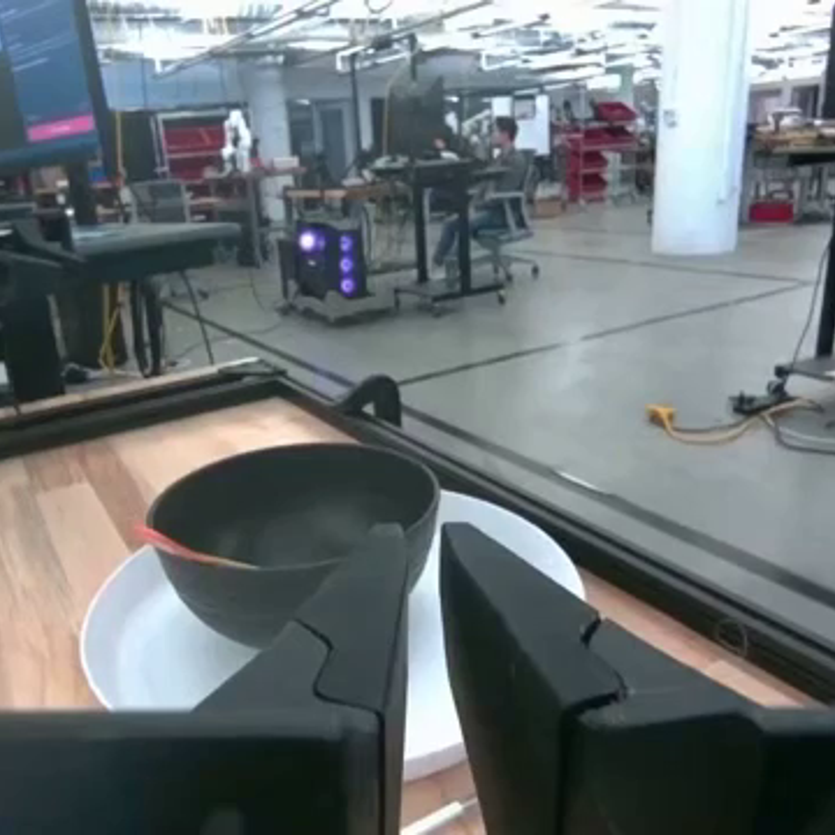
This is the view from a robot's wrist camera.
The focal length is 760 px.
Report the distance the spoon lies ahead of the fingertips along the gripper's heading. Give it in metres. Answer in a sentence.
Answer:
Ignoring sideways offset, the spoon is ahead of the fingertips along the approach axis by 0.222m.
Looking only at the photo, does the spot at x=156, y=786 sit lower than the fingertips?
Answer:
Yes.
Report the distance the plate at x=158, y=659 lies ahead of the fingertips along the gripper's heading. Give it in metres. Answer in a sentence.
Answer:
Ignoring sideways offset, the plate is ahead of the fingertips along the approach axis by 0.229m.
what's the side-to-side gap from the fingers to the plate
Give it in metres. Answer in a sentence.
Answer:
The sideways correction needed to align the end effector with the plate is 0.111m left.
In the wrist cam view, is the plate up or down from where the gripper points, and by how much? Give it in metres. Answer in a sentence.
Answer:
In the gripper's frame, the plate sits relative to its pointing line, up or down, at 0.199m down.
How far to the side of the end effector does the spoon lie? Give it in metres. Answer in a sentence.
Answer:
The left/right displacement of the spoon relative to the tool tip is 0.104m left.
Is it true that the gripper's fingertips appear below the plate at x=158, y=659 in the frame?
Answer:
No.
